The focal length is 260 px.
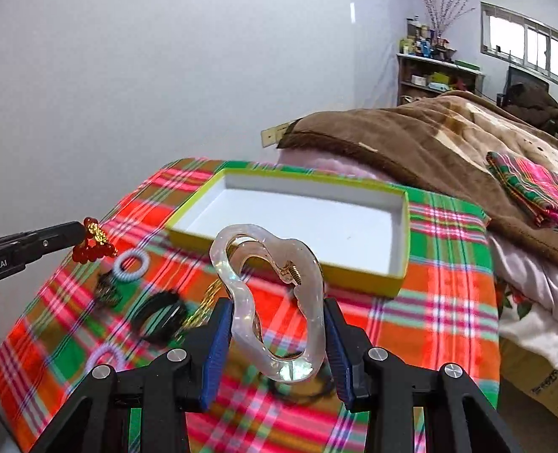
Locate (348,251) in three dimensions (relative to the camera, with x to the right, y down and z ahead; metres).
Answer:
(0.077, 0.028, 0.281)

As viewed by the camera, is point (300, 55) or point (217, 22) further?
point (300, 55)

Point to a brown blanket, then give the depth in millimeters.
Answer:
(424, 147), 503 millimeters

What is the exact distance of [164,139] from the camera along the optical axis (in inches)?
35.21

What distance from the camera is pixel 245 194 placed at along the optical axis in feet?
1.287

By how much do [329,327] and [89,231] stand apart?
0.670 ft

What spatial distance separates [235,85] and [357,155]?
0.789 meters

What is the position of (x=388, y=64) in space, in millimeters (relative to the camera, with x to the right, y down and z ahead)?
(877, -1307, 1651)

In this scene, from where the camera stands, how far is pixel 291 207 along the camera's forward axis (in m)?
0.355

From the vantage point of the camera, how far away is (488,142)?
583mm

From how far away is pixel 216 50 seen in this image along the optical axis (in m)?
0.851

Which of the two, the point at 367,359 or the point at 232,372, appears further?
the point at 232,372

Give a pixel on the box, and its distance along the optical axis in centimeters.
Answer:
(361, 280), 22.6 centimeters

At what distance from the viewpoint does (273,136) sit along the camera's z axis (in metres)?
1.265

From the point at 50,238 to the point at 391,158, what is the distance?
0.500 metres

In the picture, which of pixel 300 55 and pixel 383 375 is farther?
pixel 300 55

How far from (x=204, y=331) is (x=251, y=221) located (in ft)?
0.848

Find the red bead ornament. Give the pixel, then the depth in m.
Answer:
(96, 248), 0.185 m

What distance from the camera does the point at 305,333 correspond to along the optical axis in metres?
0.211

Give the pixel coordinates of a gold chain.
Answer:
(200, 311)

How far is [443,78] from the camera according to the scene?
1.589m
